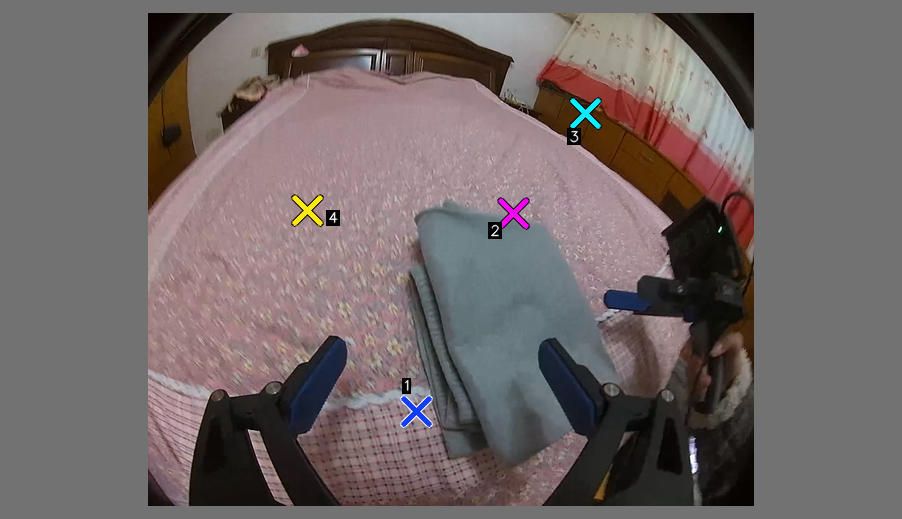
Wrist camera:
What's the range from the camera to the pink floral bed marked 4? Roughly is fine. roughly 0.23m
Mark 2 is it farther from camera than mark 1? yep
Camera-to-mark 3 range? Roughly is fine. roughly 1.69m
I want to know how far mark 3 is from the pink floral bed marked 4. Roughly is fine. roughly 2.70m
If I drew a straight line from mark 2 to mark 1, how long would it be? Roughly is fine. roughly 0.26m
